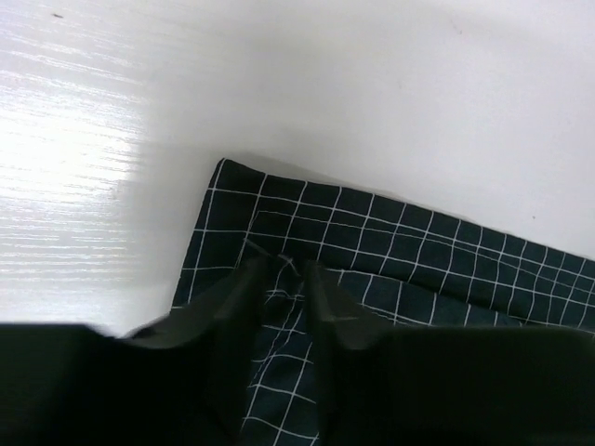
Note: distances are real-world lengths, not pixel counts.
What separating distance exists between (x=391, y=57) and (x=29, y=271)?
0.161 metres

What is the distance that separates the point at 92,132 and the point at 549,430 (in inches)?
5.51

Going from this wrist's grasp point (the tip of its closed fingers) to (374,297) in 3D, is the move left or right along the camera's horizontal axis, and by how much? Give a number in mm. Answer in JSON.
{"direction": "right", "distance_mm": 42}

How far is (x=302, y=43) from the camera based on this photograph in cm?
13.6

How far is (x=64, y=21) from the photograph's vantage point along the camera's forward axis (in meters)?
0.113

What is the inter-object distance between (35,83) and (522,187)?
214mm

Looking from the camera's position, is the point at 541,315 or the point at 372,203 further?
the point at 541,315

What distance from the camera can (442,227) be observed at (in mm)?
175

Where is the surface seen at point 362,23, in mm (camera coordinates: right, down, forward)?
(25, -79, 141)

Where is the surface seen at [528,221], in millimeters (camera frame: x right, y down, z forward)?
(125, -3, 196)

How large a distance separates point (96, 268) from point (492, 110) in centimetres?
18.4

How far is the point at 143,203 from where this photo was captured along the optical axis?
135mm

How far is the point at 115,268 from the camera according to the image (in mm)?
139

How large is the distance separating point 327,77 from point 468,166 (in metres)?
0.082

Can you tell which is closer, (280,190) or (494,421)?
(494,421)

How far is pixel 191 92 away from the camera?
13.0 cm

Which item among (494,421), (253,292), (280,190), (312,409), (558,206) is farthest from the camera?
(558,206)

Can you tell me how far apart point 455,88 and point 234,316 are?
13.8 centimetres

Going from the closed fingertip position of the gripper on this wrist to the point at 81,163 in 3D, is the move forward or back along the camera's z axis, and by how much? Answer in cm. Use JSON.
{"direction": "back", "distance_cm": 2.4}

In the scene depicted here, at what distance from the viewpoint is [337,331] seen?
7.6 centimetres

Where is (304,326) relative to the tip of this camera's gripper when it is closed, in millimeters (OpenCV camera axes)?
(9, 28, 14)

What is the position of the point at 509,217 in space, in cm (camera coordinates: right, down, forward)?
(11.2, -0.5, 19.1)

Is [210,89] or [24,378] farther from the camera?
[210,89]

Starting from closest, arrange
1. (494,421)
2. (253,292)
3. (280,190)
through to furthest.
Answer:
1. (494,421)
2. (253,292)
3. (280,190)

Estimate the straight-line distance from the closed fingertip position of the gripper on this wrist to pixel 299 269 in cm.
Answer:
1.1

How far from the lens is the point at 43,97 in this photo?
0.117 metres

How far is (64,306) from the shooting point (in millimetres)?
137
